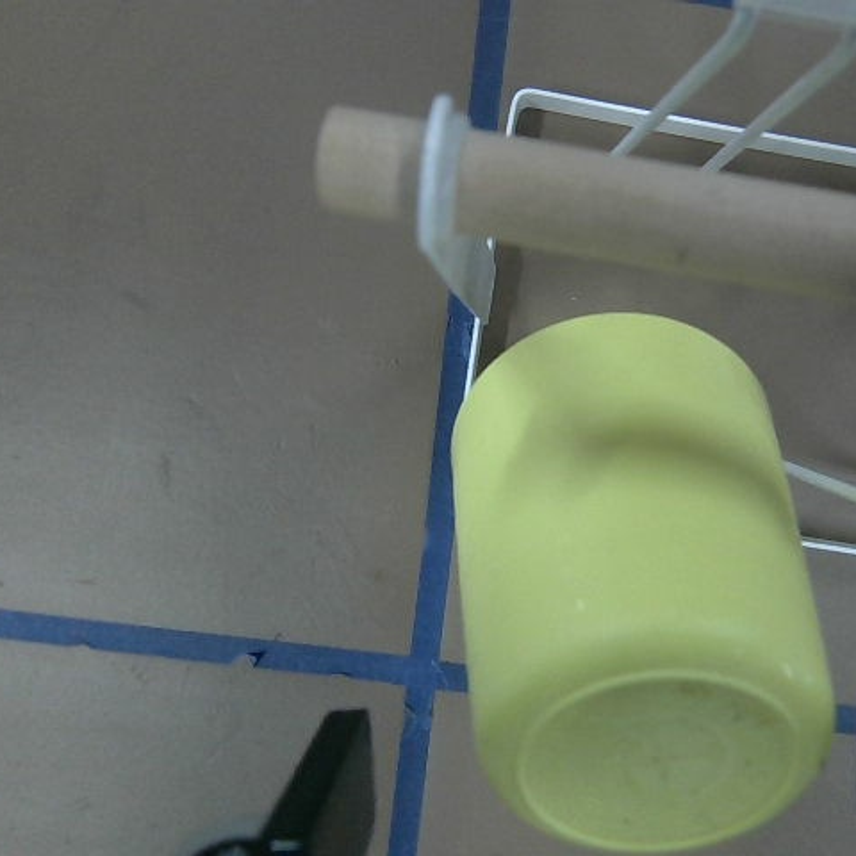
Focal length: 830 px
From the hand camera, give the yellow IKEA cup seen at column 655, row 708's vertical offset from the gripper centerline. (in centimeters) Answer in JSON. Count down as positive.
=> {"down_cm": -2.1}
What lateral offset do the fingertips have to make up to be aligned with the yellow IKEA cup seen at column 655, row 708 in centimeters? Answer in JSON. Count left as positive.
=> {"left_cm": -0.4}
